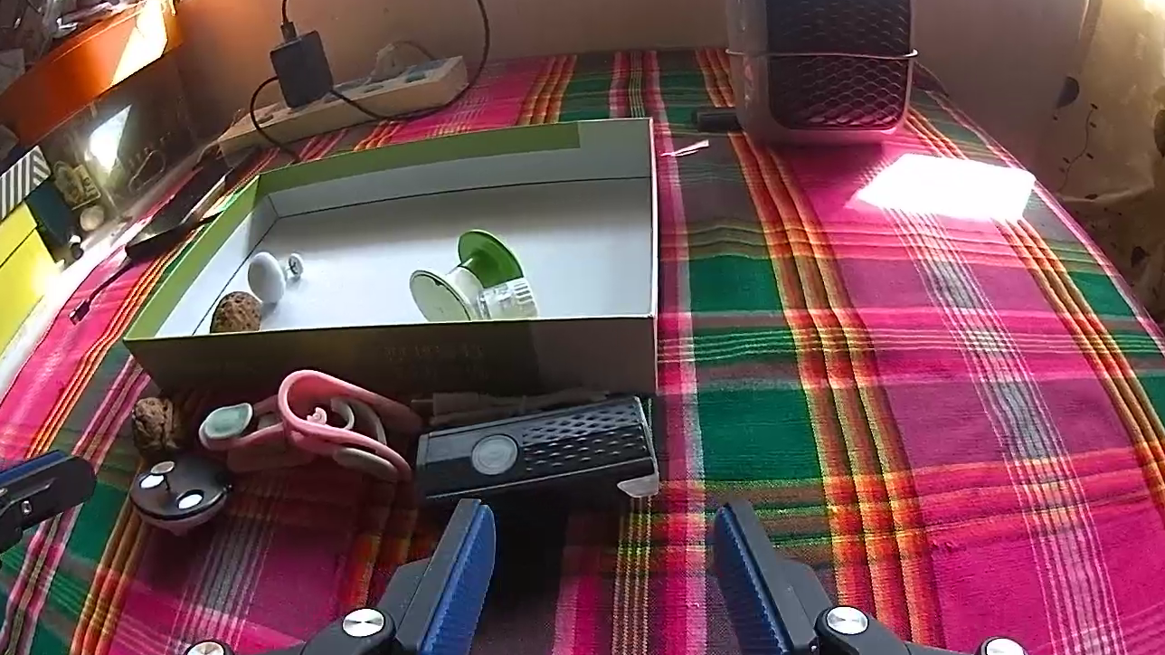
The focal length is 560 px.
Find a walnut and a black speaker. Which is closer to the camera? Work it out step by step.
Walnut: at (234, 313), depth ≈ 20.8 cm
Black speaker: at (540, 460), depth ≈ 14.5 cm
Compare the depths: 14.5 < 20.8
Answer: black speaker
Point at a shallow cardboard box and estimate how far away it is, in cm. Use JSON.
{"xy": [386, 356], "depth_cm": 17.9}
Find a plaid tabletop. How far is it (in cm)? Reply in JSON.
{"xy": [920, 402], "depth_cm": 17.1}
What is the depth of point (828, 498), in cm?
15.2
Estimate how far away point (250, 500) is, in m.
0.169
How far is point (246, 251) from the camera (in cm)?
27.8
